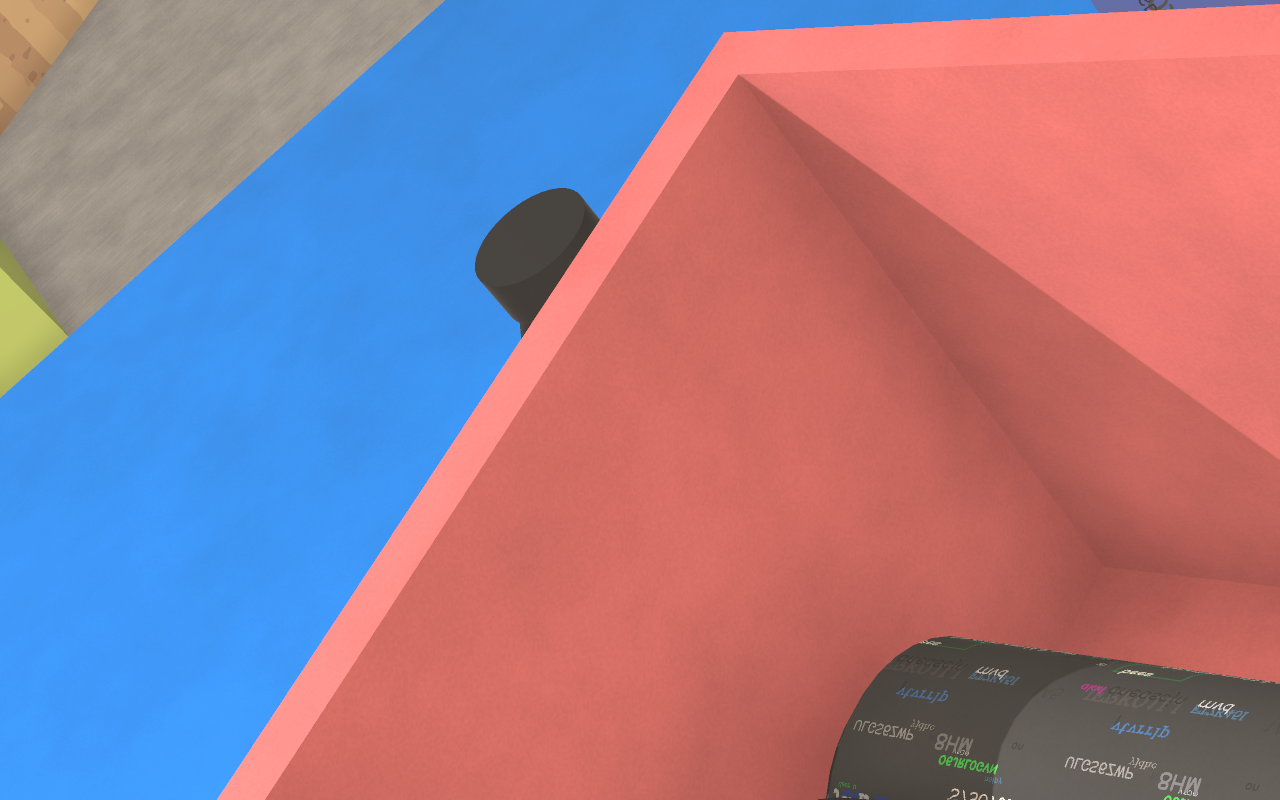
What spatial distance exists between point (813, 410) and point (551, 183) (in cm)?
34.8

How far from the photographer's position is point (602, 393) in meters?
0.59

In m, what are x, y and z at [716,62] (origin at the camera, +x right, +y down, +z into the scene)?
(0.016, -0.070, 0.621)

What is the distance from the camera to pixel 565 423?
0.58 metres

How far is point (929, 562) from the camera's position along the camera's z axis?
0.66 meters

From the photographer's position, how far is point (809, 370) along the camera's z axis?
24.91 inches

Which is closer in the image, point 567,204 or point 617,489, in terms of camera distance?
point 617,489

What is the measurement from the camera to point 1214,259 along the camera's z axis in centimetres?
58.0

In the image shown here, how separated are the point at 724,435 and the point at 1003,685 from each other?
0.250 ft

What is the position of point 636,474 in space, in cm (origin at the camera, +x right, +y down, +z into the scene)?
(-0.1, 1.5, 59.9)

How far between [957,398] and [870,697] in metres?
0.08

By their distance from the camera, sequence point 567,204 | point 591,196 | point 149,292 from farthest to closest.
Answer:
point 149,292, point 591,196, point 567,204

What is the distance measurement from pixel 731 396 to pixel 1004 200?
69mm

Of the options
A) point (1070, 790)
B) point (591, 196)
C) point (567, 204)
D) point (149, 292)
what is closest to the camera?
point (1070, 790)

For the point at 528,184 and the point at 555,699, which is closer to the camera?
the point at 555,699

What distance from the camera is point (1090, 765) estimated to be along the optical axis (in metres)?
0.57

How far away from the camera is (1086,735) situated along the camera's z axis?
577mm

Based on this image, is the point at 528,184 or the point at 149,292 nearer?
the point at 528,184

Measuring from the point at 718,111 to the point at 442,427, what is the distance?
31.6 centimetres

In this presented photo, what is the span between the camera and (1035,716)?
1.930 feet

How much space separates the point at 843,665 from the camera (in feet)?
2.12

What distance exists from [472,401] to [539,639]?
0.33m

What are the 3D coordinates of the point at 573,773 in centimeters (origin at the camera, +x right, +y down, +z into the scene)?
(-1.3, 7.4, 59.2)
